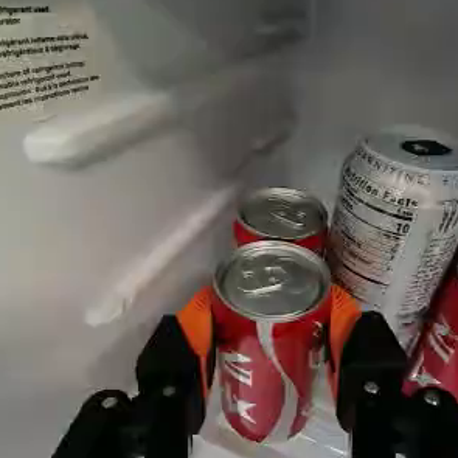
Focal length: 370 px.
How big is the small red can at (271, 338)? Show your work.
Physical span ≈ 9.2 cm
Endpoints: (271, 242), (271, 441)
Span in pixels = 441 - 242 = 199 px
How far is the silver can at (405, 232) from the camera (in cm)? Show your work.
Physical span ≈ 5.8 cm
Endpoints: (337, 201), (451, 253)
Span in pixels = √((451 - 337)² + (253 - 201)²) = 125 px
Depth = focal length · physical span / span in pixels = 370 · 5.8 / 125 = 17.2 cm
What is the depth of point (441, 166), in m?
0.160
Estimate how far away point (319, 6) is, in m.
0.318
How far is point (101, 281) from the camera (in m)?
0.176
